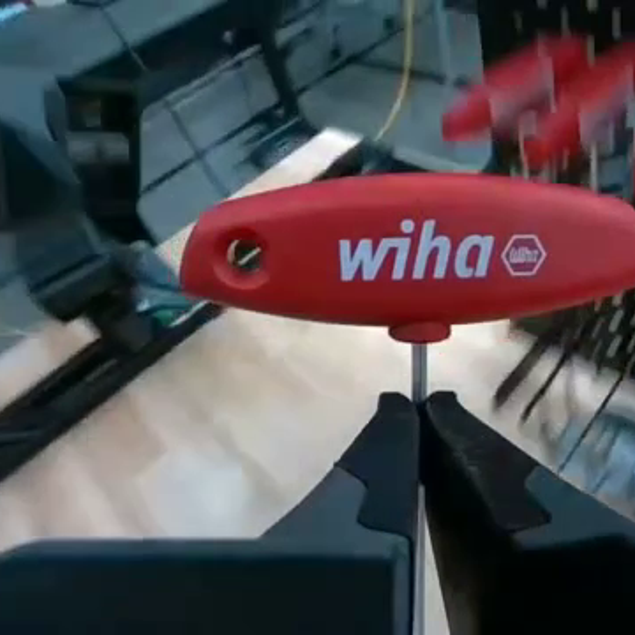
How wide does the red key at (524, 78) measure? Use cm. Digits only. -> 2.6
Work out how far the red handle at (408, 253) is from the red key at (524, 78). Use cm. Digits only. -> 20.4
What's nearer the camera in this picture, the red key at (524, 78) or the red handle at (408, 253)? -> red handle
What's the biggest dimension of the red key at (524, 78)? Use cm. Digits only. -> 7.7
